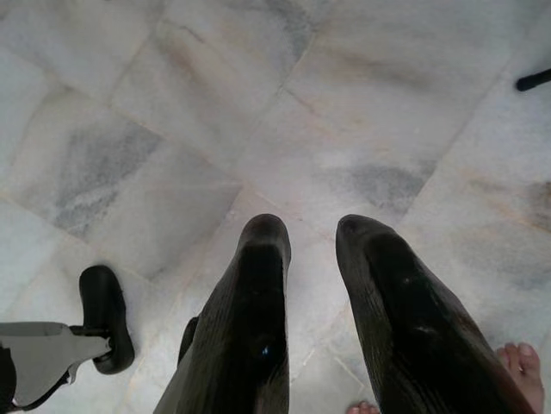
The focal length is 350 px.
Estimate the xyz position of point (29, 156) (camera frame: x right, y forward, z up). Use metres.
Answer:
(-0.486, 0.681, 0.094)

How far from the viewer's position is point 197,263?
25.72 inches

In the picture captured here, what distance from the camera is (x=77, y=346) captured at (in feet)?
1.582

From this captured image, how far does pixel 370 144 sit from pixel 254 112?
0.750ft

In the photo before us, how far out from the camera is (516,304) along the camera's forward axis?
63.3cm

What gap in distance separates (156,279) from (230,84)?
1.299 ft

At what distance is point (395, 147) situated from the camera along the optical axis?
0.654 meters

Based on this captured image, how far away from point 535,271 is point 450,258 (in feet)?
0.503

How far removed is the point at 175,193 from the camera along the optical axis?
663mm

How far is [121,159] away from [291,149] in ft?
1.078

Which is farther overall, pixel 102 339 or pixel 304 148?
pixel 304 148

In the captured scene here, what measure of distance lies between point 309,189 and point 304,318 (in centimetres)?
23.8

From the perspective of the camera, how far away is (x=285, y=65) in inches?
26.31

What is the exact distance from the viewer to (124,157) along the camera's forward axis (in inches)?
26.45

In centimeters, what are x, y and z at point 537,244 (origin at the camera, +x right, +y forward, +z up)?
(48.1, 63.9, -7.4)

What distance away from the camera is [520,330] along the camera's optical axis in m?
0.630

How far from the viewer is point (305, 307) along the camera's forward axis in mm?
640

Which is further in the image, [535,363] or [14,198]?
[14,198]

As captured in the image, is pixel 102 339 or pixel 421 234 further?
pixel 421 234

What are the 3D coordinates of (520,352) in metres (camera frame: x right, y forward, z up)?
(0.418, 0.596, -0.254)

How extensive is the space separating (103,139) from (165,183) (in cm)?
15.3
